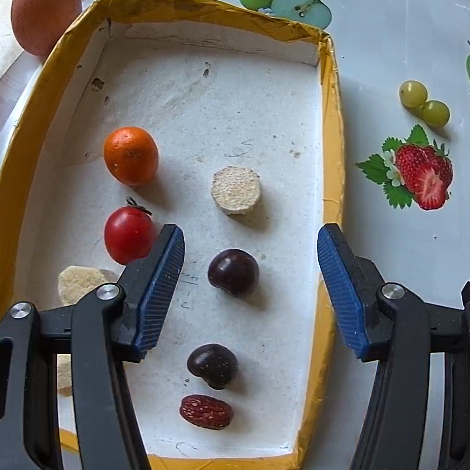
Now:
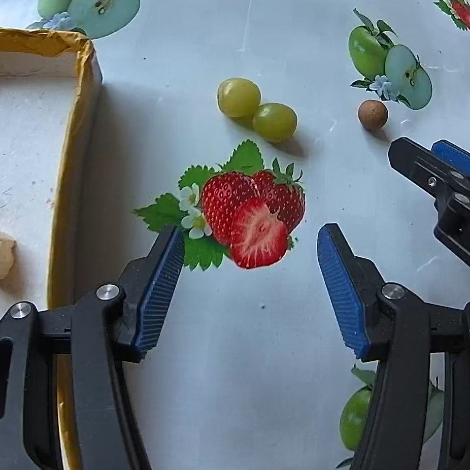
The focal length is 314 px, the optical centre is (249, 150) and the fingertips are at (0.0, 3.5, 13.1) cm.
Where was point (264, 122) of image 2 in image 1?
[429, 112]
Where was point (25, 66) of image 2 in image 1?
[251, 44]
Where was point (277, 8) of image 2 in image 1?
[422, 35]
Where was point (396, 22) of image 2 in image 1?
out of view
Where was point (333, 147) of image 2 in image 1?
[463, 136]
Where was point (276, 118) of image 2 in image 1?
[437, 110]
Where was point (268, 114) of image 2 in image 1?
[432, 107]
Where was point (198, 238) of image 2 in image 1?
[397, 186]
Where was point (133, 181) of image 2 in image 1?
[352, 143]
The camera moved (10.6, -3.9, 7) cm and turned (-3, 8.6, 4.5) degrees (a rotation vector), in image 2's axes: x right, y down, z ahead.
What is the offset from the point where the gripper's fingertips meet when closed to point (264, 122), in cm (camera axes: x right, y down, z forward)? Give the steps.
Match in image 1: (429, 112)
Lens distortion: too large to triangulate
Estimated depth ≈ 18.1 cm
Right of the camera = (x - centre x) · depth / focal length = (264 - 249) · 18.1 / 314 = 0.9 cm
Down from the camera = (y - centre y) · depth / focal length = (122 - 150) · 18.1 / 314 = -1.6 cm
From the fingertips = (right, down, depth) - fingertips = (0.9, -1.6, 18.1) - (0.0, 3.5, 13.1) = (0.9, -5.1, 5.0) cm
Between the fingers? no
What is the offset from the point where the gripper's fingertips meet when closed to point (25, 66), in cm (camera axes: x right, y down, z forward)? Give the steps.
Match in image 1: (251, 44)
Lens distortion: too large to triangulate
Estimated depth ≈ 16.1 cm
Right of the camera ≈ -14.7 cm
Down from the camera ≈ -5.5 cm
From the fingertips = (right, down, depth) - fingertips = (-14.7, -5.5, 16.1) - (0.0, 3.5, 13.1) = (-14.7, -9.0, 3.0) cm
Between the fingers? no
